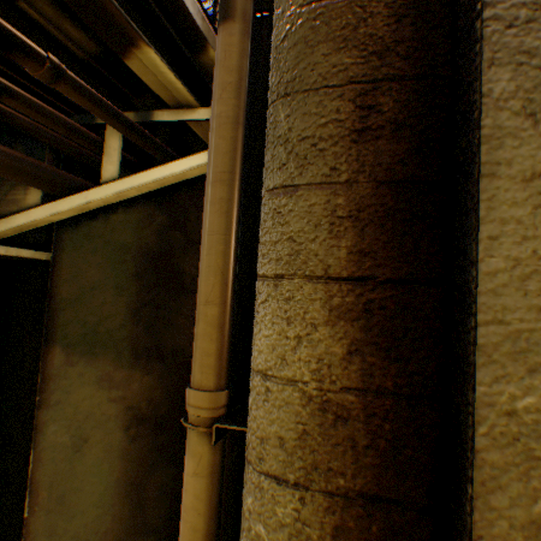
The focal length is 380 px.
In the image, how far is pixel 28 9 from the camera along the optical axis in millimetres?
2171

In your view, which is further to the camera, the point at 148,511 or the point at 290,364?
the point at 148,511

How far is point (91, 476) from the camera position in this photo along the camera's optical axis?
3.33m

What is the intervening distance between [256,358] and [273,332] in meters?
0.16

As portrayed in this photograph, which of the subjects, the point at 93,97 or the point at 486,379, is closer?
the point at 486,379

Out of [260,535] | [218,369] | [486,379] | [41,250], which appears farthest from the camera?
[41,250]

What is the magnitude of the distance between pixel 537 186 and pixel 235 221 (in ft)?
4.46

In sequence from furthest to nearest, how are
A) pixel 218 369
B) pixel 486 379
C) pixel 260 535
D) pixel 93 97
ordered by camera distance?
pixel 93 97
pixel 218 369
pixel 260 535
pixel 486 379

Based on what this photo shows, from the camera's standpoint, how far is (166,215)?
11.0 feet

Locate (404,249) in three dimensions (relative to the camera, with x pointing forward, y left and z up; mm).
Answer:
(1451, -509, 82)

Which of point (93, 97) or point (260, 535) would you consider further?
point (93, 97)

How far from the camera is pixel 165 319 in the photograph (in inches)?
130

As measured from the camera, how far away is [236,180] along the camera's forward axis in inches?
80.1

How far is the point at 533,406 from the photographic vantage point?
99 centimetres

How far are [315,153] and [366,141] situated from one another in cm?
21

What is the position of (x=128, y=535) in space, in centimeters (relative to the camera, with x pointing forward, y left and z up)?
(322, 117, -217)

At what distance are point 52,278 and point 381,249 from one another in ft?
10.5

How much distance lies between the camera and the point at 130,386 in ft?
10.8

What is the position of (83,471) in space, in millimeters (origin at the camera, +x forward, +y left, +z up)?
(3351, 1599, -1720)

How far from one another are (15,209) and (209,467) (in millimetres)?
2555

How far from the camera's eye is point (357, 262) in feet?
4.89

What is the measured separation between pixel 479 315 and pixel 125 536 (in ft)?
11.4

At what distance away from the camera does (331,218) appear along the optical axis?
5.03 ft
